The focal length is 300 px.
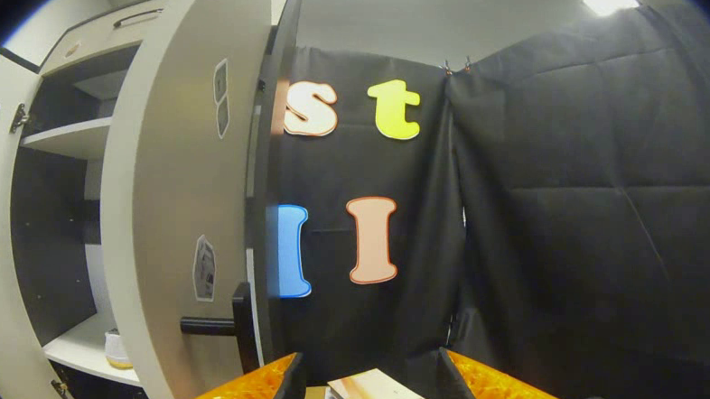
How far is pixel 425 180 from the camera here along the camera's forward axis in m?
0.992

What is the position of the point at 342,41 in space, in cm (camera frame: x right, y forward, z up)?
(-5.5, 104.1, 75.8)

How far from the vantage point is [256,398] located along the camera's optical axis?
84mm

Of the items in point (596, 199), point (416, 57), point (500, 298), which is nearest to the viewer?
point (596, 199)

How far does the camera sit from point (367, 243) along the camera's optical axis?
2.865ft

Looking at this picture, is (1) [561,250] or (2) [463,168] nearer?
(1) [561,250]

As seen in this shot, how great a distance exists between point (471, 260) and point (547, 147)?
476mm

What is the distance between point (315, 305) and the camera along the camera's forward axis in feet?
2.558

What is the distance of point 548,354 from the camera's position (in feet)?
1.646

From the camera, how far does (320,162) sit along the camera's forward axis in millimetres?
864

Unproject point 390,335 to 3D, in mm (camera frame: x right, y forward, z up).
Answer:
(118, 857, -510)

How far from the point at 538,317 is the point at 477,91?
33.08 inches

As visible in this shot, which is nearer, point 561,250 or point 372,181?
point 561,250

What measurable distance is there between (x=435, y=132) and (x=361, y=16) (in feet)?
2.489

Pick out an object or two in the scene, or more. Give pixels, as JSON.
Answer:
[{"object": "black bar handle", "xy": [228, 325]}]

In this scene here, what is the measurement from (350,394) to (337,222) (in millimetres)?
545

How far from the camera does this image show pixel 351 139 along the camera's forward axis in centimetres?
91.9

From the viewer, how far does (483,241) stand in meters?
0.820
